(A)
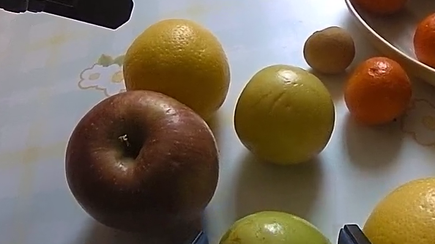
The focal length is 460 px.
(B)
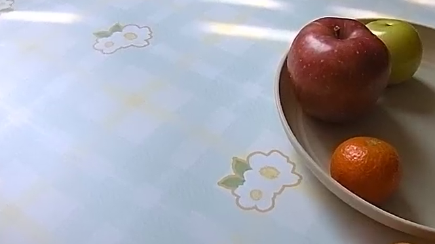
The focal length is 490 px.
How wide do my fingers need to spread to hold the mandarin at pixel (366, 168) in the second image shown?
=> Just about 40 mm.
